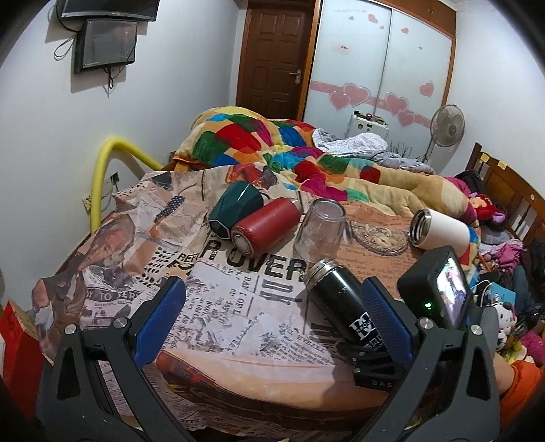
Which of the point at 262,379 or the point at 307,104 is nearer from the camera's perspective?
the point at 262,379

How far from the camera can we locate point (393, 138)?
1.863 metres

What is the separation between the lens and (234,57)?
7.077 feet

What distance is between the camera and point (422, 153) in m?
1.832

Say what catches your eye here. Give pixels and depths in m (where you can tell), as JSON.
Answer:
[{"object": "newspaper-print sheet", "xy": [218, 306], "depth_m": 0.254}, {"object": "white flask", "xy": [439, 233], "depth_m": 0.310}, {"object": "colourful quilt", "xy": [272, 143]}, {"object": "black flask", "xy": [340, 299], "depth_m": 0.213}, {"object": "yellow padded rail", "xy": [102, 169], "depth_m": 0.852}, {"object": "clear cup", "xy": [320, 231]}]

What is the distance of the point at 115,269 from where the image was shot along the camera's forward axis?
1.053 feet

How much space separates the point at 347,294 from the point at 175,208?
513mm

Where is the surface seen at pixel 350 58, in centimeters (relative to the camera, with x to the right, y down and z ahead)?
(76.5, -158.6, 150.4)

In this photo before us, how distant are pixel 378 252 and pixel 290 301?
19.7 cm

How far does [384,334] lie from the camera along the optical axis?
81mm

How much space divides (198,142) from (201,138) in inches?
0.76

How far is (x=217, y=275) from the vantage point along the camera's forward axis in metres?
0.292

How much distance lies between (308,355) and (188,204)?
525mm

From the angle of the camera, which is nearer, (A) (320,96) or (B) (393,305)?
(B) (393,305)

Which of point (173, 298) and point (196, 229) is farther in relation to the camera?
point (196, 229)

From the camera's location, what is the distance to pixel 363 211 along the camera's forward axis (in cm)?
55.8

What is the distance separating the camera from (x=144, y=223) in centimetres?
42.1

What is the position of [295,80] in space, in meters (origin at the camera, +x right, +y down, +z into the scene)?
(0.282, -1.774, 2.237)
